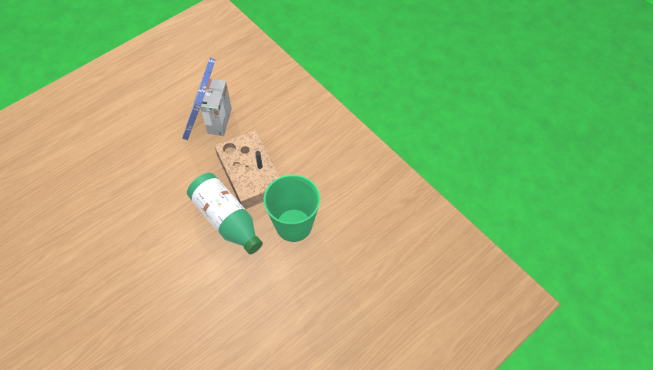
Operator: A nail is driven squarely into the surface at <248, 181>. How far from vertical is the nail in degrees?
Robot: about 0°
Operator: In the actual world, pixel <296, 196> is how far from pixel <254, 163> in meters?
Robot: about 0.106 m
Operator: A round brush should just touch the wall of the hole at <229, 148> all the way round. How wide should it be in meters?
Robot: about 0.024 m
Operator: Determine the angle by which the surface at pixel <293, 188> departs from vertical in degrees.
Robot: about 8°
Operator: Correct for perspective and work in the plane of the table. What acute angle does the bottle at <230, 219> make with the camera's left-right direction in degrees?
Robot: about 49°
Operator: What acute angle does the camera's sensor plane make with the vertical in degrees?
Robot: about 60°
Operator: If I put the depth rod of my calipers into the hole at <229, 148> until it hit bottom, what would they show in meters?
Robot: about 0.015 m
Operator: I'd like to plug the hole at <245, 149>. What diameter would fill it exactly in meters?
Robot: about 0.017 m
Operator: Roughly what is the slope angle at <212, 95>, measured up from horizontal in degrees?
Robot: about 0°
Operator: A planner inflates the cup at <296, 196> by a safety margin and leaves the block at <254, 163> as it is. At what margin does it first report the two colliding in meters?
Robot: about 0.030 m
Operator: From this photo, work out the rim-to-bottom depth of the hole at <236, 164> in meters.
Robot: about 0.006 m
